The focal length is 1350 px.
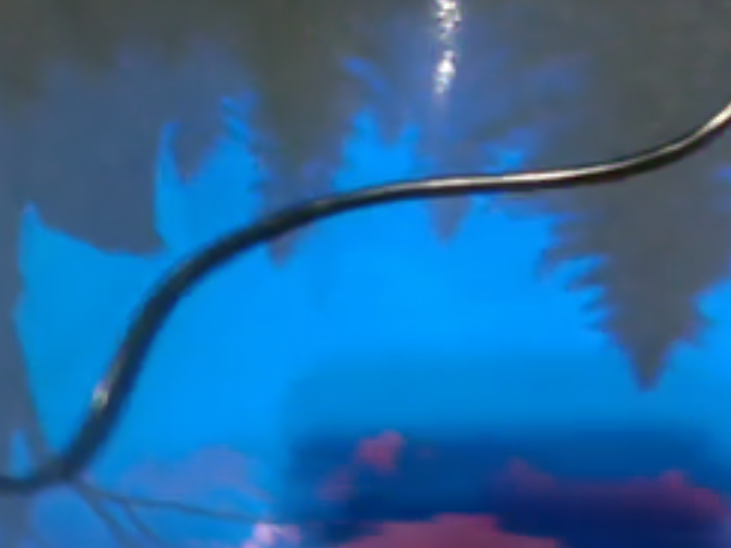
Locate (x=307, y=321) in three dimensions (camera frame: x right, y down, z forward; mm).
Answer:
(-14, 11, 327)

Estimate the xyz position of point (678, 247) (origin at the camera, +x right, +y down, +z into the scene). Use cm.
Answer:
(7.1, -0.6, 32.6)

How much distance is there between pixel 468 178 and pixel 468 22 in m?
0.035

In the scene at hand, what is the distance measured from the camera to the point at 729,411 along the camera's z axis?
328 millimetres

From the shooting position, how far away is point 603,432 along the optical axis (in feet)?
1.076

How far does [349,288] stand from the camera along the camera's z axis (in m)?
0.327

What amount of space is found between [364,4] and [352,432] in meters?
0.101

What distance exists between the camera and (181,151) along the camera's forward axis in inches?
12.83

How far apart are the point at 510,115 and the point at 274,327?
0.242 ft

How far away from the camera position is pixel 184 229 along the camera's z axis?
0.327 m

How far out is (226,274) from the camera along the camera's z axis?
1.073ft

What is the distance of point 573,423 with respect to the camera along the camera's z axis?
328mm

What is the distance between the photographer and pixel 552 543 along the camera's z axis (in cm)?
32.9

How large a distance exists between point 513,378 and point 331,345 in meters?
0.043

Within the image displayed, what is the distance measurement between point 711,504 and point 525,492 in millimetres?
42

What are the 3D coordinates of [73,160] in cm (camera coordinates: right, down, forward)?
(-7.1, -2.8, 32.6)

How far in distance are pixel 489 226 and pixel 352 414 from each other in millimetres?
55

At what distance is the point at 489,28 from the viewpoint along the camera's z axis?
324 millimetres
